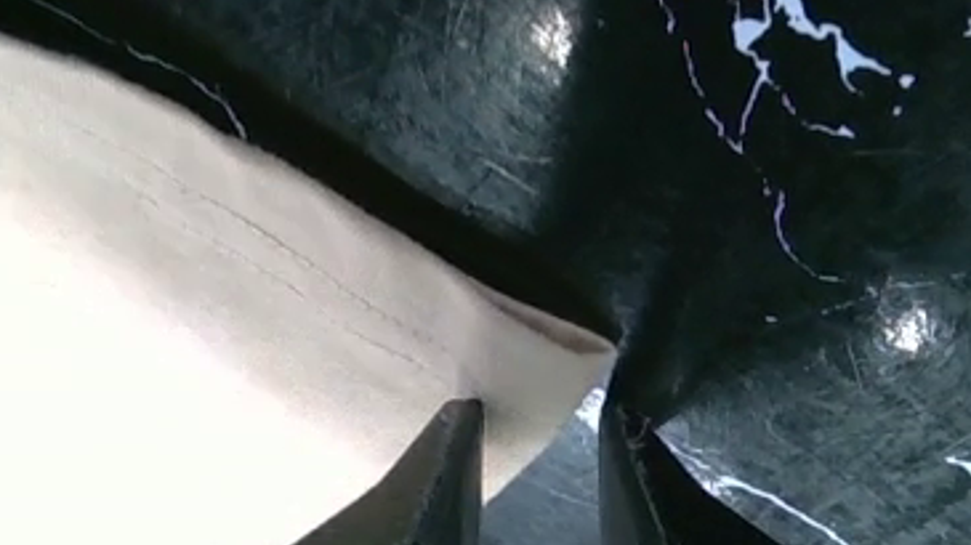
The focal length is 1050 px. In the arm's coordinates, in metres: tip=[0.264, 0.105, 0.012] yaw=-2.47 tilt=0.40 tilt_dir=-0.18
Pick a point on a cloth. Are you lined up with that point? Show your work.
Cloth: at (35, 338)
Going straight down, the gripper lands at: (540, 427)
Offset right in the picture ≈ -0.082 m
Offset up in the picture ≈ 0.004 m
Picture right, in the arm's axes = (cos(yaw), sin(yaw)) = (cos(-2.47), sin(-2.47)) = (-0.783, -0.622)
Picture up, in the arm's axes = (-sin(yaw), cos(yaw)) = (0.622, -0.783)
Move = offset right * picture right + offset up * picture up = -0.082 * (-0.783, -0.622) + 0.004 * (0.622, -0.783) = (0.067, 0.048) m
Goal = tip + move = (0.264, 0.105) + (0.067, 0.048) = (0.331, 0.153) m
Length of the move = sqrt(0.067^2 + 0.048^2) = 0.082 m
Lined up (within 0.02 m)? 0.082 >= 0.02, so no
